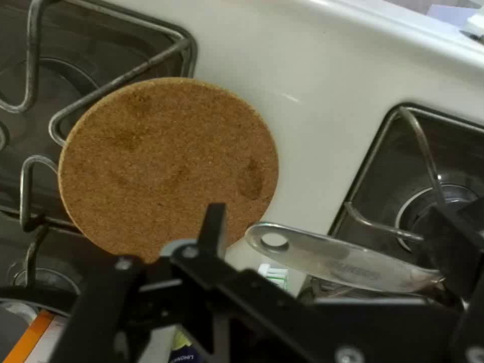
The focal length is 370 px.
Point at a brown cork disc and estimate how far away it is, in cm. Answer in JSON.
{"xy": [167, 166], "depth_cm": 30.7}
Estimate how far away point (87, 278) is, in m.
0.408
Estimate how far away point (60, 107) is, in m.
0.322
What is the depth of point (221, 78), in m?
0.308
